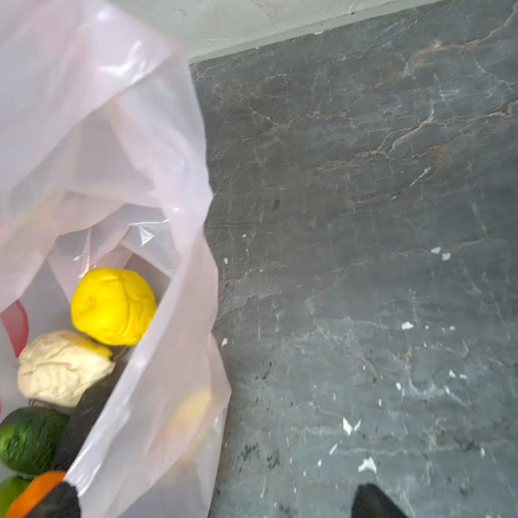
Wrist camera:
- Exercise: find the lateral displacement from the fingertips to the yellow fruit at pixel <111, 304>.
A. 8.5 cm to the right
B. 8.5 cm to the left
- B.
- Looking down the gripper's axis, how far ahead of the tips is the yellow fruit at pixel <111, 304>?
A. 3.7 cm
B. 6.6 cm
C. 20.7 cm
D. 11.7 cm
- C.
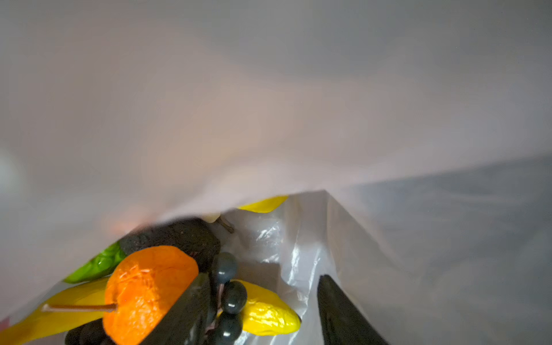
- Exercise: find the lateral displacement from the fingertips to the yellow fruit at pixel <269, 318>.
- 0.5 cm to the right
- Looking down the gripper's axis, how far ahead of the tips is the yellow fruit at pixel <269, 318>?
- 1.3 cm
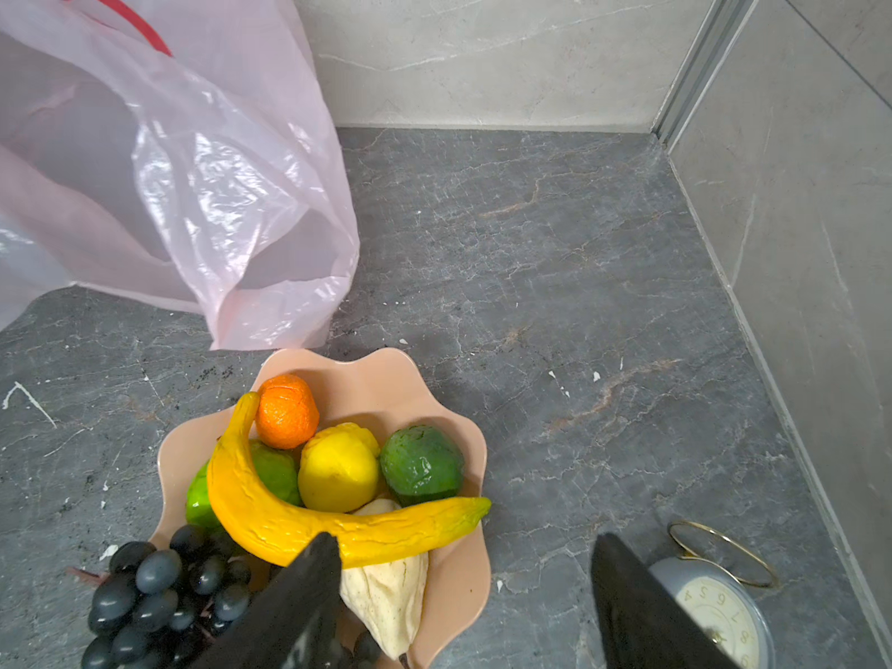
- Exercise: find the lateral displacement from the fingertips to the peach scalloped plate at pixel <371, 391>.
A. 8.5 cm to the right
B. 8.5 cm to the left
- B.
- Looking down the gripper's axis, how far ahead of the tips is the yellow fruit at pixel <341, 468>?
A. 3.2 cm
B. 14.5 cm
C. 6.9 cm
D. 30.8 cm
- B.
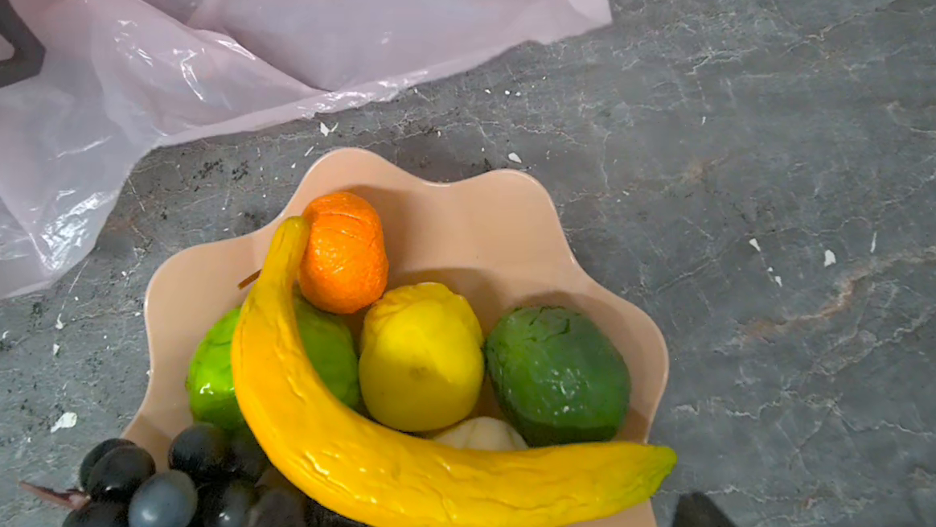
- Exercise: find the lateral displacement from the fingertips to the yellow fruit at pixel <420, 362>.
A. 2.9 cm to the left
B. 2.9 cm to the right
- A.
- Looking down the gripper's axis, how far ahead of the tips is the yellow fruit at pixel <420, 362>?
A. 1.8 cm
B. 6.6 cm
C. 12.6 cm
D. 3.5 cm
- C.
